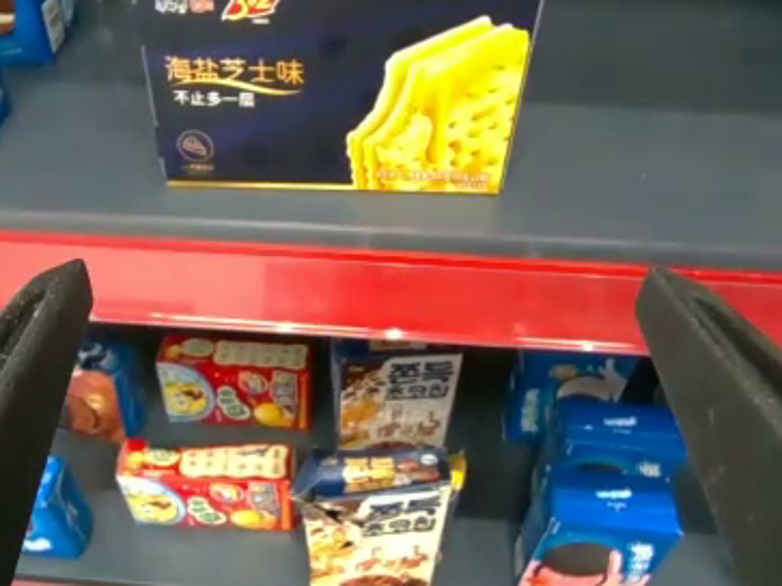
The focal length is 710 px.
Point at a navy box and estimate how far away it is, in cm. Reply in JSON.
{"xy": [339, 42], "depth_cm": 27.9}
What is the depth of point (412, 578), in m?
0.583
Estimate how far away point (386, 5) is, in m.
0.267
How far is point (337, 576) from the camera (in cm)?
57.5
